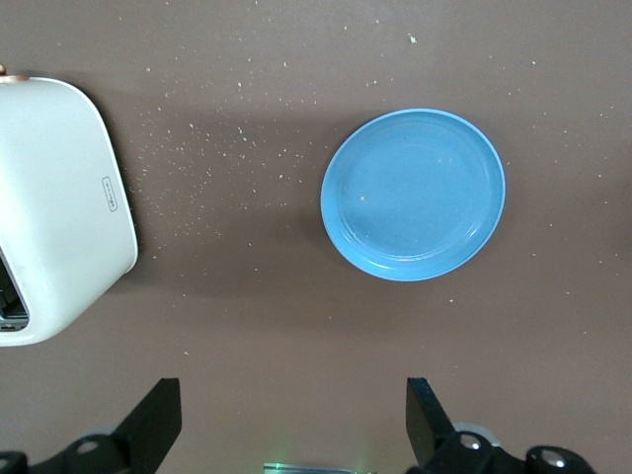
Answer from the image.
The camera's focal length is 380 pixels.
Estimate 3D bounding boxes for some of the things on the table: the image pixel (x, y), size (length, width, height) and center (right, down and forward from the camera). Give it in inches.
blue plate: [411, 195], [7.5, 7.5, 0.8], [4.2, -1.7, 16.9] in

